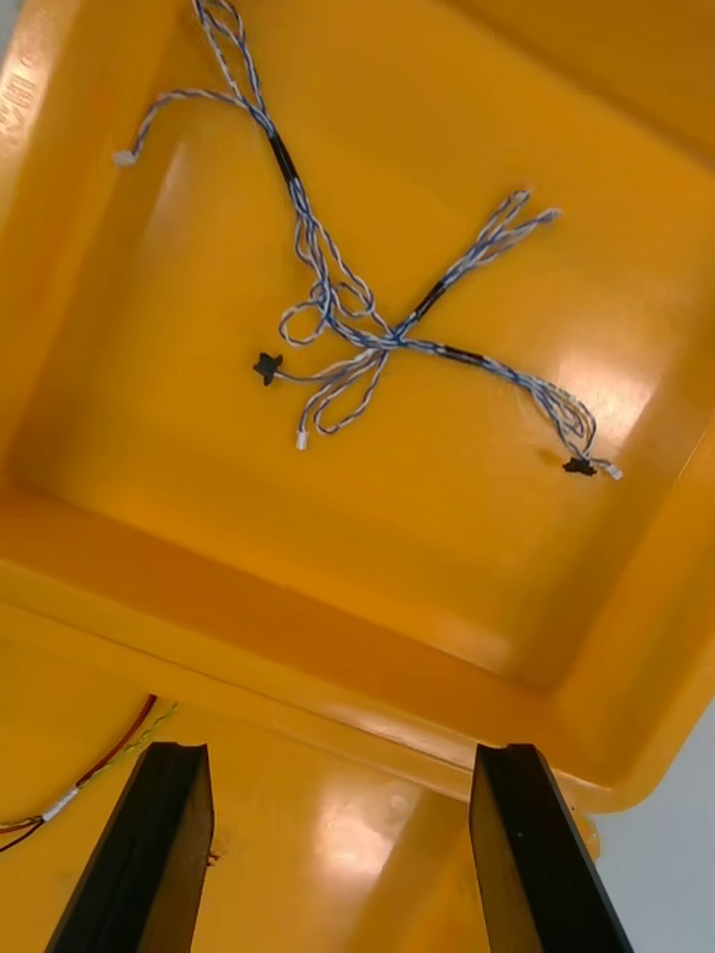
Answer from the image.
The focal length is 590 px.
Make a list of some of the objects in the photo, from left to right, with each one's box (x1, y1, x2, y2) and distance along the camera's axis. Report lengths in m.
1. yellow plastic bin: [0, 0, 715, 810], 0.297 m
2. yellow plastic bin: [0, 640, 489, 953], 0.325 m
3. red black wire cable: [0, 694, 158, 853], 0.303 m
4. blue white wire harness: [115, 0, 623, 479], 0.264 m

